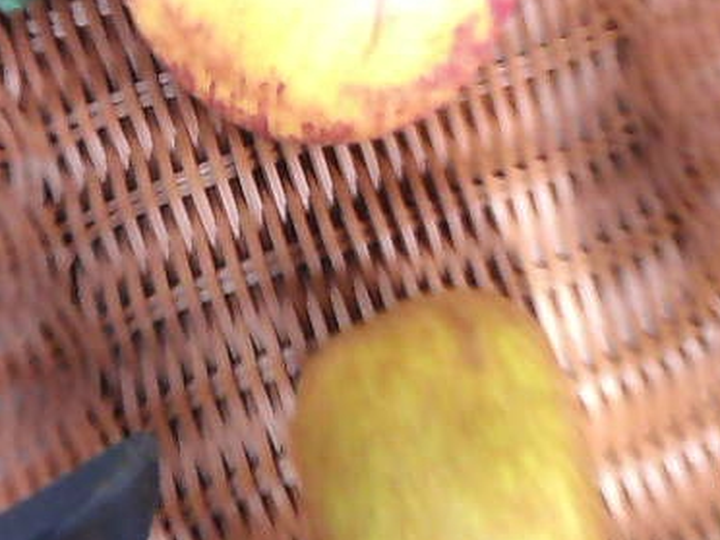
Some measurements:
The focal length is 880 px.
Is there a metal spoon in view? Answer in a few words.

No, there isn't.

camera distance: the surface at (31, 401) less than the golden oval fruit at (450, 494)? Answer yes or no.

No

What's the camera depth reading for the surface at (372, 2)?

0.130 m

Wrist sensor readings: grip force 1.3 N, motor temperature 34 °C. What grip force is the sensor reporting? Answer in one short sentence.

The grip force is 1.3 N.

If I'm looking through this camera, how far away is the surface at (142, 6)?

0.141 m

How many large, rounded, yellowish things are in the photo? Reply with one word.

Two

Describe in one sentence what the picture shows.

A slightly blurry close-up of yellowish fruit, some of it tinged with red, lying in a brown woven wicker basket, with a dark pointed object at the lower left.

